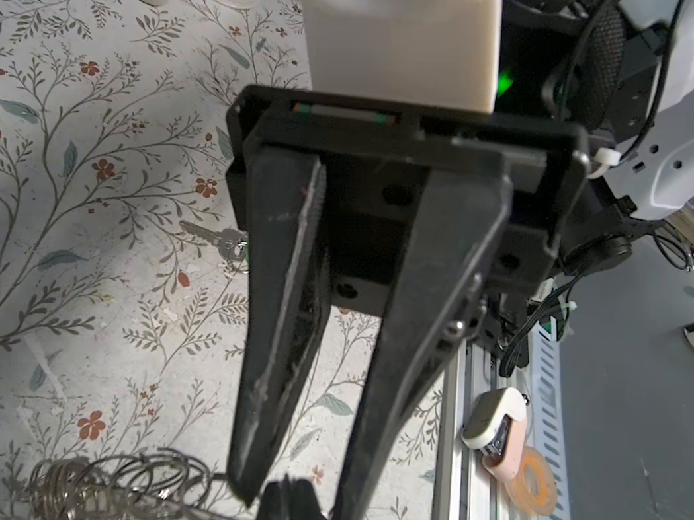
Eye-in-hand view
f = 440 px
pixel x=591, y=252 z distance from camera (mm)	401
larger camera distance pixel x=110, y=212 or pixel x=120, y=4	pixel x=120, y=4
pixel x=282, y=363 z distance from camera (mm)	109
distance between pixel x=497, y=439 and pixel x=282, y=363 (mm)	320
farther-by pixel x=497, y=439 vs pixel x=288, y=199 (mm)	258
depth to pixel x=102, y=111 (mm)	315
